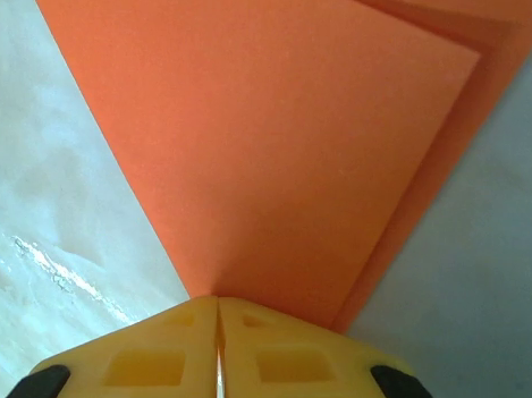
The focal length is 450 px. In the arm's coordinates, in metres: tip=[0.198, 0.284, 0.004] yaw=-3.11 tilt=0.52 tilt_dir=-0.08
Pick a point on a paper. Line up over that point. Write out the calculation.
Paper: pixel (289, 101)
Going straight down, the gripper lands at: (224, 318)
Gap right in the picture ≈ 0.013 m
Gap up in the picture ≈ 0.050 m
Picture right, in the arm's axes = (cos(yaw), sin(yaw)) = (cos(-3.11), sin(-3.11)) = (-1.000, -0.032)
Picture up, in the arm's axes = (-sin(yaw), cos(yaw)) = (0.032, -1.000)
Move = gap right * picture right + gap up * picture up = 0.013 * (-1.000, -0.032) + 0.050 * (0.032, -1.000) = (-0.011, -0.050) m
Goal = tip + move = (0.198, 0.284) + (-0.011, -0.050) = (0.187, 0.234) m
Length of the move = sqrt((-0.011)^2 + (-0.050)^2) = 0.051 m
Lined up to begin with (within 0.02 m)? 0.051 >= 0.02, so no
